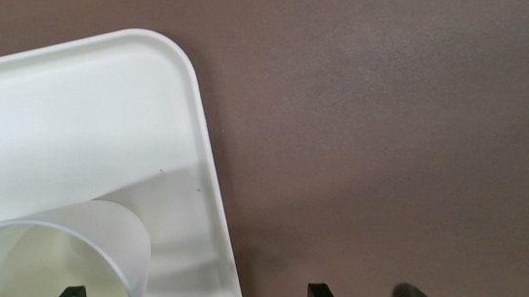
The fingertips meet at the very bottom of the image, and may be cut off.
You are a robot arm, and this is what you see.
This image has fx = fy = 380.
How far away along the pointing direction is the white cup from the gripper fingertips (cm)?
1.0 centimetres
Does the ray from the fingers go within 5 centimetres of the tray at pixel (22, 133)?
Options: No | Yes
No
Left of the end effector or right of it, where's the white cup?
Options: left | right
left
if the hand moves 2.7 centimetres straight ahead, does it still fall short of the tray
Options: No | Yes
Yes
